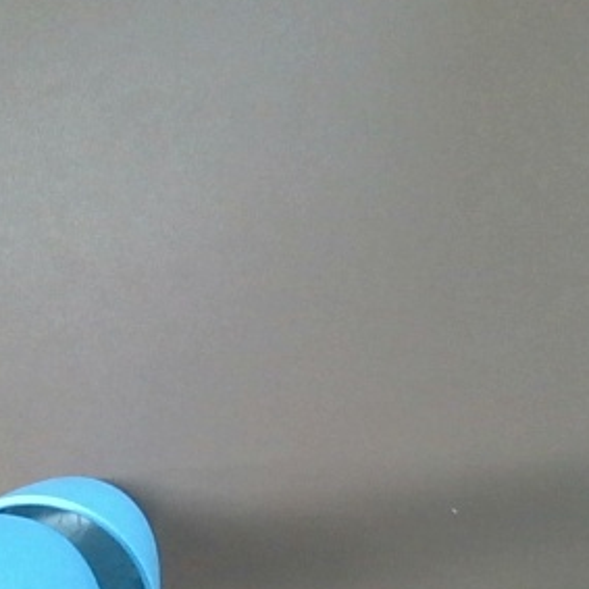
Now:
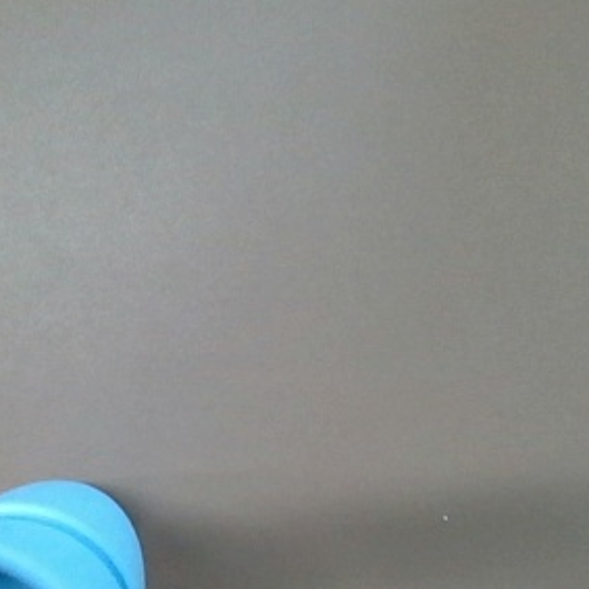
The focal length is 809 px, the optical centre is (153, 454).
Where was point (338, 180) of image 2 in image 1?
[344, 178]
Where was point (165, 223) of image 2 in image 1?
[174, 224]
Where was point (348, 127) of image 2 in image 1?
[353, 126]
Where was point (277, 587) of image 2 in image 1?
[290, 580]
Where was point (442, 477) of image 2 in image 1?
[451, 470]
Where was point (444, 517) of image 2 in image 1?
[453, 508]
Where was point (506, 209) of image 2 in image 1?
[512, 203]
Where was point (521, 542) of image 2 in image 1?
[530, 532]
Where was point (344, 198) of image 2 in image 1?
[350, 196]
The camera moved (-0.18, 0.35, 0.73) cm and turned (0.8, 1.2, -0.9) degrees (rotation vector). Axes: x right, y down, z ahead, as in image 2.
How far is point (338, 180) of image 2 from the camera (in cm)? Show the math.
Match in image 1: (344, 178)
Lens distortion: small
Without the rotation = (344, 178) rotated by (-0.8, -1.2, 0.9) degrees = (330, 195)
Shift in y = 195 - 180 = 15 px
Pixels from centre = 195 - 454 = -259 px
Depth = (focal length × move down - pixels from centre × move ahead) / shift = (809 × 0.35 - (-259) × 0.73) / 15 = (283.15 - (-189.07)) / 15 = 472.22 / 15 = 31.5 cm
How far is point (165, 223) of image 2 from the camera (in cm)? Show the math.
Match in image 1: (174, 224)
Lens distortion: small
Without the rotation = (174, 224) rotated by (-0.8, -1.2, 0.9) degrees = (161, 236)
Shift in y = 236 - 223 = 13 px
Pixels from centre = 236 - 454 = -218 px
Depth = (focal length × move down - pixels from centre × move ahead) / shift = (809 × 0.35 - (-218) × 0.73) / 13 = (283.15 - (-159.14)) / 13 = 442.29 / 13 = 34.0 cm
